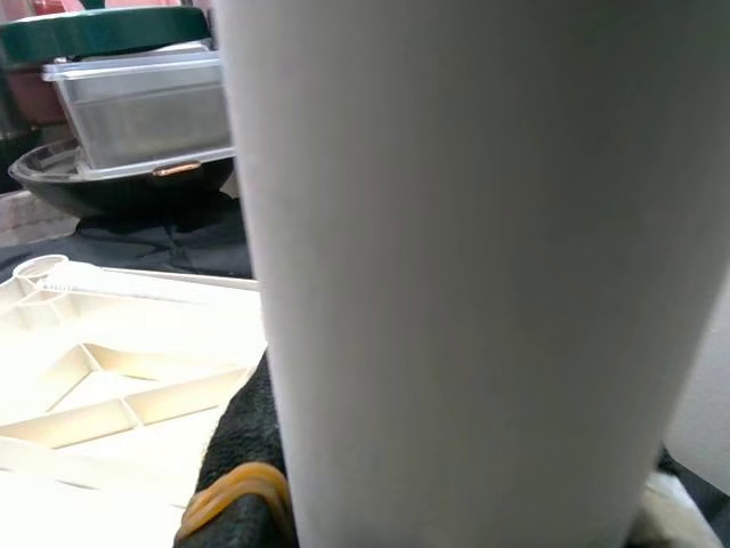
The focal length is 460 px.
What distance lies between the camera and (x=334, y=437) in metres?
0.06

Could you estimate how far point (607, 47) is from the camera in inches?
1.68

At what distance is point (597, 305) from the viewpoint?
0.171 feet

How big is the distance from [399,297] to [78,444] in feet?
1.04

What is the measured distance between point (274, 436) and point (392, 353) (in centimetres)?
2.8

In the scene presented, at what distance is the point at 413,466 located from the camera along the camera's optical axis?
0.203ft

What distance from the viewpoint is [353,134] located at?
0.160 ft

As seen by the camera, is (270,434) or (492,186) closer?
(492,186)

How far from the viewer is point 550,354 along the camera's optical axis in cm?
5.4

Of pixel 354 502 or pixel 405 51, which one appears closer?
pixel 405 51

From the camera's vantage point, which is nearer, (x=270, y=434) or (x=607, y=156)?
(x=607, y=156)

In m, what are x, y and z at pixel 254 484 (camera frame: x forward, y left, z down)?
(0.066, 0.016, 0.031)

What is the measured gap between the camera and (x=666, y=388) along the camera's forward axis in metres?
0.06

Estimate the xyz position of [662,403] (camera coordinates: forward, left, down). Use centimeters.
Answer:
(6.2, -3.9, 1.8)

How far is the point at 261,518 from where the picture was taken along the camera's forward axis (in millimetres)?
63

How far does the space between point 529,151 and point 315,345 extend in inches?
1.37

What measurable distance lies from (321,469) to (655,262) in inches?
2.01

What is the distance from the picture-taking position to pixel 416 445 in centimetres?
6.1

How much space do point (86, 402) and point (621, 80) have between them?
36.0cm

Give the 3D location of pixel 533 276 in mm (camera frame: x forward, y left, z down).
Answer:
(51, -18, 1)
